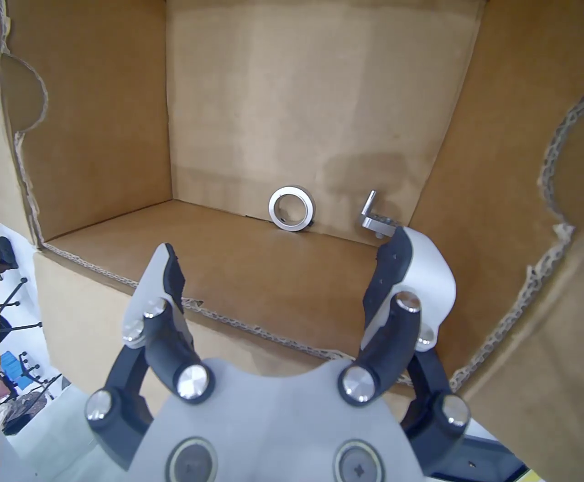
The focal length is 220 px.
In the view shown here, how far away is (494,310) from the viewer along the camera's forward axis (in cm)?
8.5

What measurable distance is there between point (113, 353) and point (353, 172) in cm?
24.8

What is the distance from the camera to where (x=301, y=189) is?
0.227m

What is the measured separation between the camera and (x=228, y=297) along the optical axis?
141 millimetres

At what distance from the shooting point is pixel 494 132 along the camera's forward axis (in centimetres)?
11.2

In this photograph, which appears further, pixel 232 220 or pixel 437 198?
pixel 232 220

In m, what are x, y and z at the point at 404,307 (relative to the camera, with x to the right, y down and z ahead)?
(0.040, 0.025, 0.069)

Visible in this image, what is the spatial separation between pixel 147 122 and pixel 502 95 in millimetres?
298

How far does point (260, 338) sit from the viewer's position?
0.121m

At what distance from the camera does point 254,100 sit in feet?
0.705

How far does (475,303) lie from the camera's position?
0.099 meters

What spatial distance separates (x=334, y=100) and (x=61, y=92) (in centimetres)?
22.0

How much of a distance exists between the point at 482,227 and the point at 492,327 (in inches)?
2.03

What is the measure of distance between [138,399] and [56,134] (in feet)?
0.663

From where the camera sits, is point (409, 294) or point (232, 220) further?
point (232, 220)

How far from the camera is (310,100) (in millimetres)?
200

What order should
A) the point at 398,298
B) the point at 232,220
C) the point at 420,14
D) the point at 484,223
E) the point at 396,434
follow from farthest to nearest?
the point at 232,220
the point at 420,14
the point at 484,223
the point at 398,298
the point at 396,434

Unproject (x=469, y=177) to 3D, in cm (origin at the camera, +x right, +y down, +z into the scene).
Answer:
(12.0, -3.6, 13.0)

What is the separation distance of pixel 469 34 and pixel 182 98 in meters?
0.273

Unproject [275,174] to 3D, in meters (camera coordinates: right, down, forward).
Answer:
(-0.008, -0.064, 0.236)

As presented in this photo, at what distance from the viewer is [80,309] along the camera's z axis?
0.500ft

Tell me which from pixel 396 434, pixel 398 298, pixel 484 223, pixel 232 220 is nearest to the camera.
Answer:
pixel 396 434

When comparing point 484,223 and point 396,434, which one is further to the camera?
point 484,223
